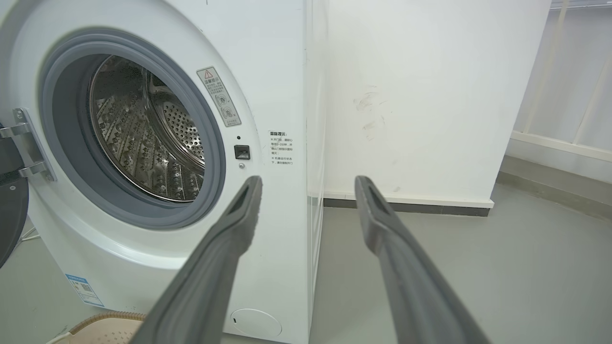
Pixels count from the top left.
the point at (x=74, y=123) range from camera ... 17.0 in
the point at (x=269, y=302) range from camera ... 18.4 in
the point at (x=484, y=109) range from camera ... 31.5 in
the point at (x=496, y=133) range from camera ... 32.5 in
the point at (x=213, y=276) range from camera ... 2.6 in
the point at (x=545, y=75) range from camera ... 42.3 in
